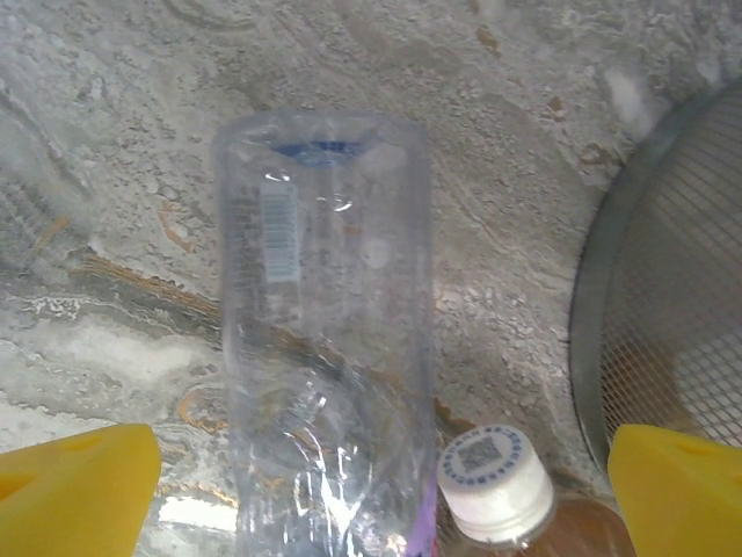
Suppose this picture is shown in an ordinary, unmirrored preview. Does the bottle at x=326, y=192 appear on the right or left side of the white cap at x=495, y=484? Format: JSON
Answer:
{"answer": "left"}
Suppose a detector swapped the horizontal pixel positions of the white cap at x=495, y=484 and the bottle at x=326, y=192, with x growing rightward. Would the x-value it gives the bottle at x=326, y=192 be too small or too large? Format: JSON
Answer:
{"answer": "too large"}
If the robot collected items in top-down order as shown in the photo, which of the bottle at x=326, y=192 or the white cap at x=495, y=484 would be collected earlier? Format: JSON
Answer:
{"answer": "the bottle"}
